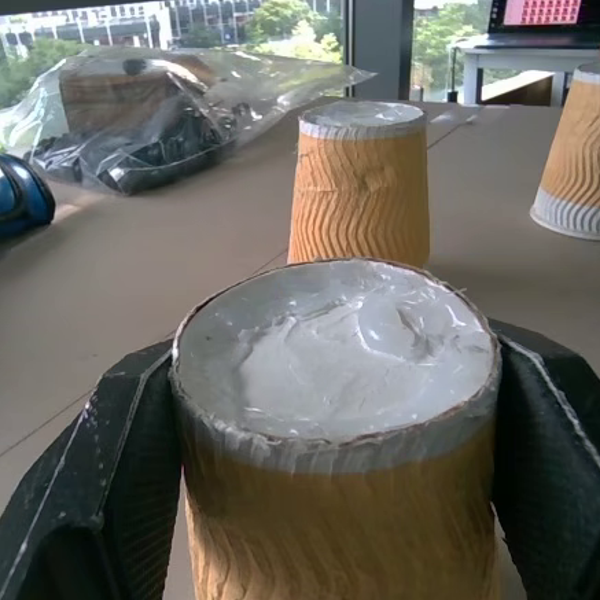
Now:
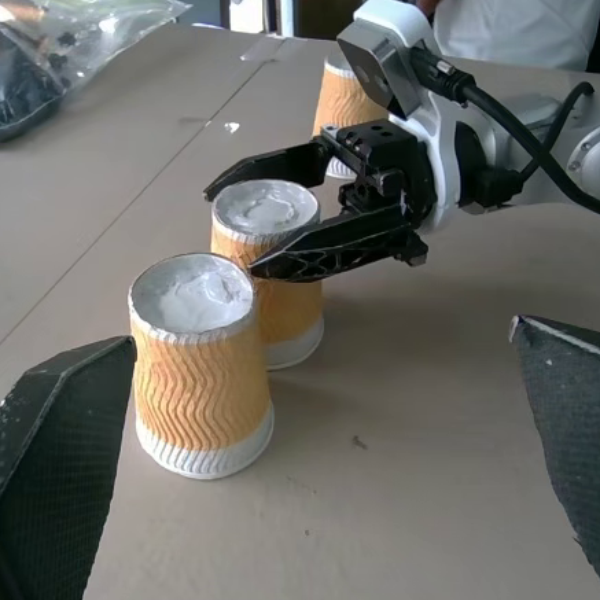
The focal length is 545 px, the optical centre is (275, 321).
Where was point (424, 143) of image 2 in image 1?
out of view
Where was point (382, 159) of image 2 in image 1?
out of view
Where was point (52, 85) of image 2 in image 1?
[213, 135]
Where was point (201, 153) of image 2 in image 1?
hidden
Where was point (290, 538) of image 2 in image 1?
out of view
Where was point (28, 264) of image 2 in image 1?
[132, 314]
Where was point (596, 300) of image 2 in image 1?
out of view
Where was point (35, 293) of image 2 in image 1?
[128, 350]
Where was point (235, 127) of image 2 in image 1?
hidden
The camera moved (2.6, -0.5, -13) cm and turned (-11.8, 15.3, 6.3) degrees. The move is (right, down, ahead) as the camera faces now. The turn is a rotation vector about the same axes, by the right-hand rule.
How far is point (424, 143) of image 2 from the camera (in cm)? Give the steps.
In image 1: out of view, so can't triangulate
Estimated depth ≈ 25.4 cm
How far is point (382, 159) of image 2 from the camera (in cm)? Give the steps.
In image 1: out of view, so can't triangulate
Estimated depth ≈ 24.8 cm
